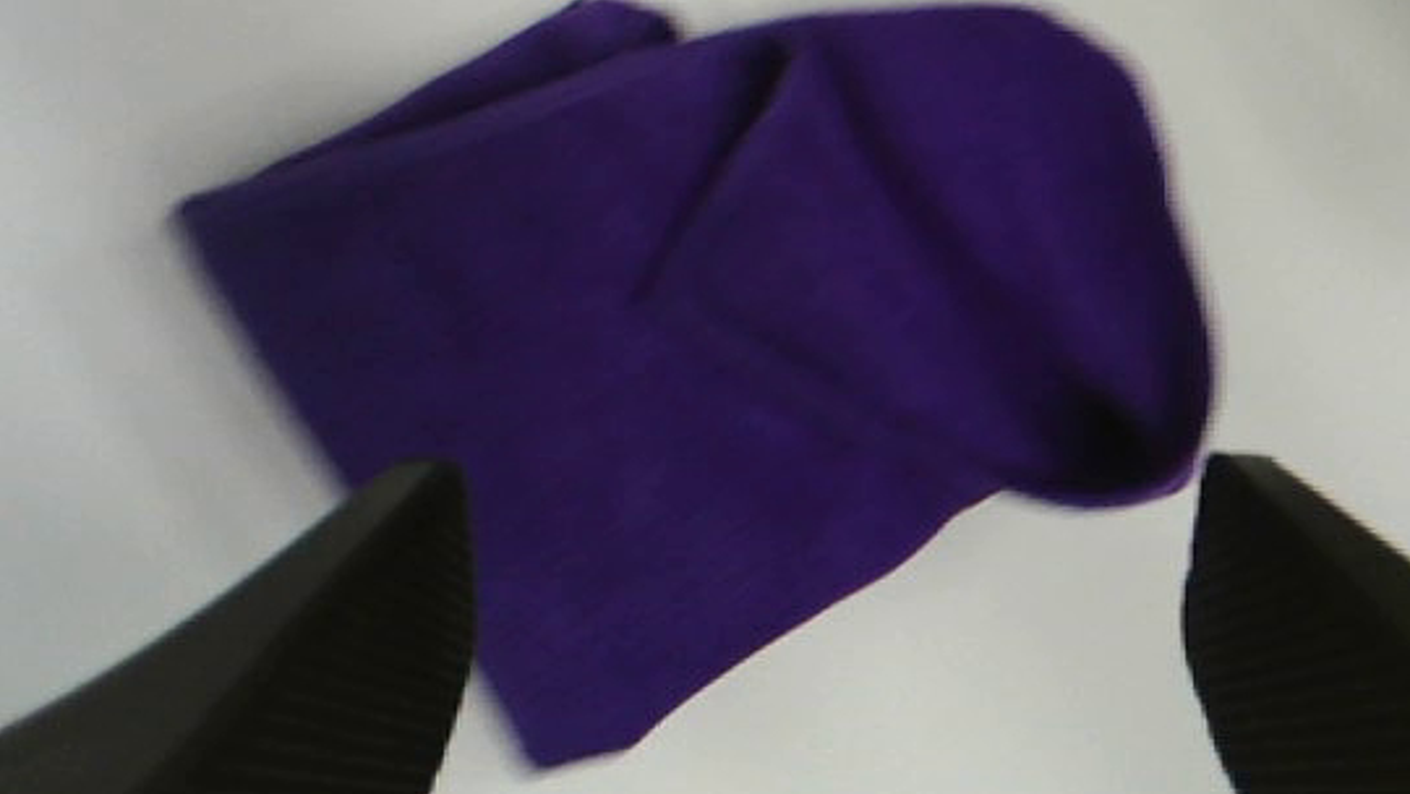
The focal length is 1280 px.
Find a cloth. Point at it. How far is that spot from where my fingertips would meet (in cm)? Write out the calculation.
Where the fingertips would meet: pixel (827, 550), depth ≈ 12.1 cm
Cloth: pixel (742, 301), depth ≈ 27.7 cm
Ahead = object depth - fingertip depth = 27.7 - 12.1 = 15.6 cm
Right of the fingertips ≈ -1.8 cm
Down from the fingertips ≈ -1.2 cm
Total distance = √(ahead² + right² + down²) = √(15.6² + (-1.8)² + (-1.2)²) = 15.7 cm
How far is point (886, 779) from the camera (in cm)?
26.9
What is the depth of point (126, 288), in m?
0.24
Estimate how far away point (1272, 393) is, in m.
0.35
